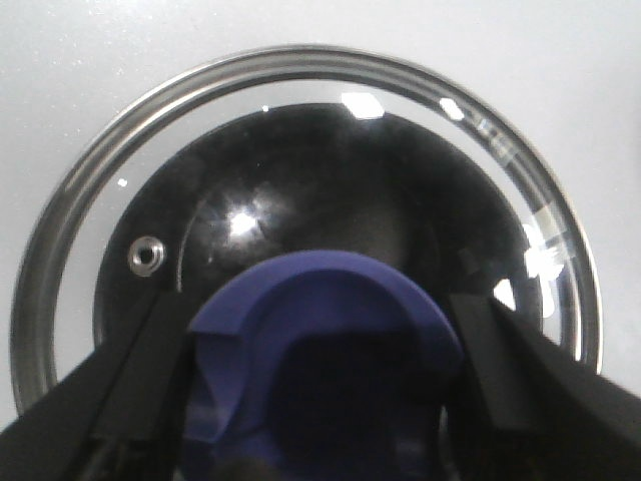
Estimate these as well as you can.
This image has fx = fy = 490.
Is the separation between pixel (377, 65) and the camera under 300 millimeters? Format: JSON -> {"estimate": true}
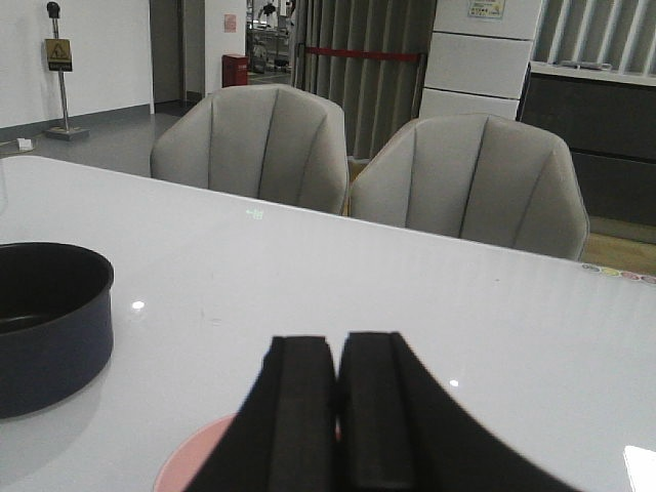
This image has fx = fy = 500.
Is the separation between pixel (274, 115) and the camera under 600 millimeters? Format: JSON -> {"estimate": false}
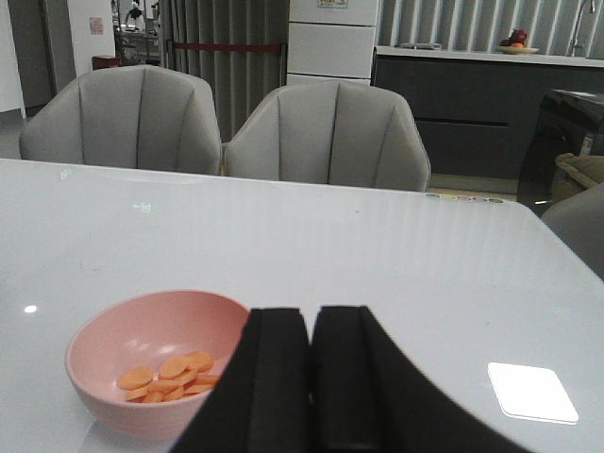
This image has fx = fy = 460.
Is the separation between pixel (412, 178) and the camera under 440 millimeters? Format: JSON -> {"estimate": false}
